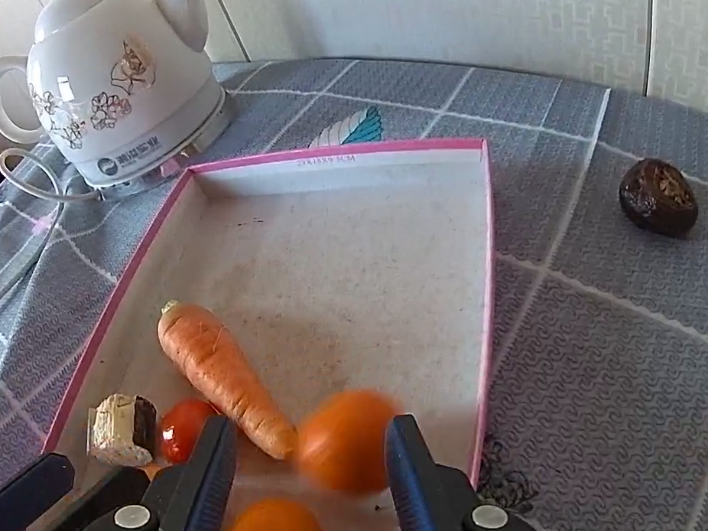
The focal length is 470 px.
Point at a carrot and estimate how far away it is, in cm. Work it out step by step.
Pixel: (221, 373)
Edges: (206, 399), (249, 363)
Size in the image = √((249 - 206)² + (399 - 363)²) = 56 px
Real size ≈ 2.4 cm
Distance = focal length · real size / size in the image = 470 · 2.4 / 56 = 20.1 cm
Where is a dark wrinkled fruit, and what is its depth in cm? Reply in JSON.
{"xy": [658, 198], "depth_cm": 17.1}
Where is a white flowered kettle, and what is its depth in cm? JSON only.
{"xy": [121, 105], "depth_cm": 29.8}
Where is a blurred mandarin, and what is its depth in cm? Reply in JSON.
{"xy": [347, 449], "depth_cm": 14.8}
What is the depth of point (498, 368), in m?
0.178
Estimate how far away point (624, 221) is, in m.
0.196
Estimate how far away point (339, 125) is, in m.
0.314
